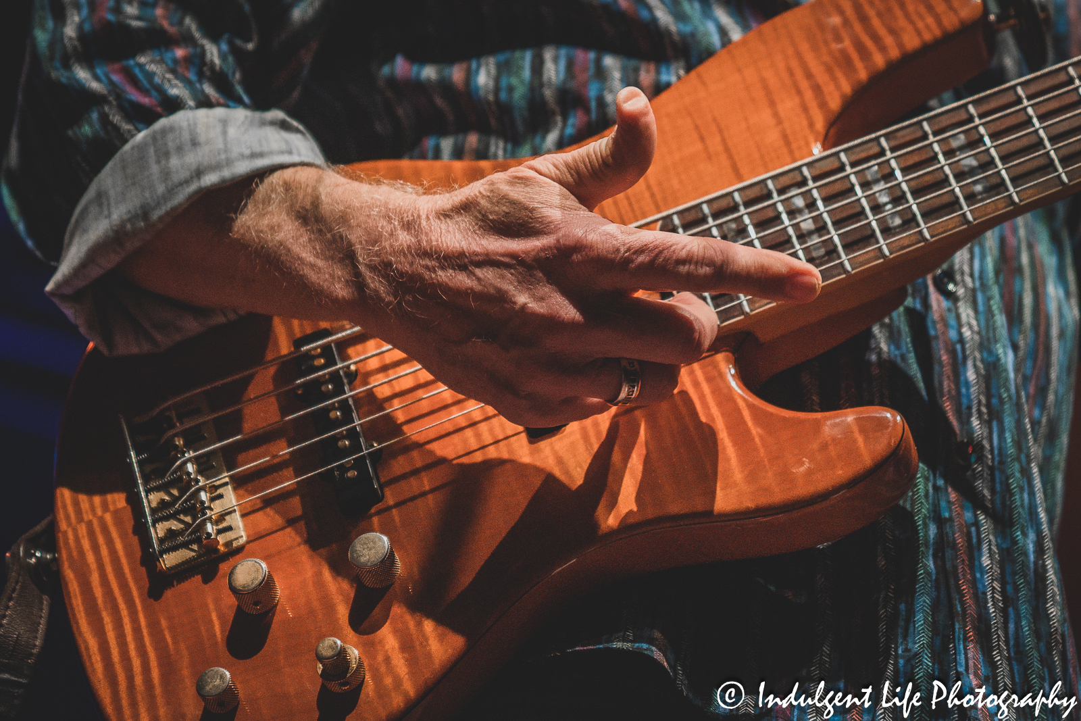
Q1. Set the gripper width for the rolled-up grey sleeve @ column 156, row 203: how wide is it?
A1. 135 millimeters.

Q2. How far back from the lens is the rolled-up grey sleeve @ column 156, row 203?
A2. 356 millimeters.

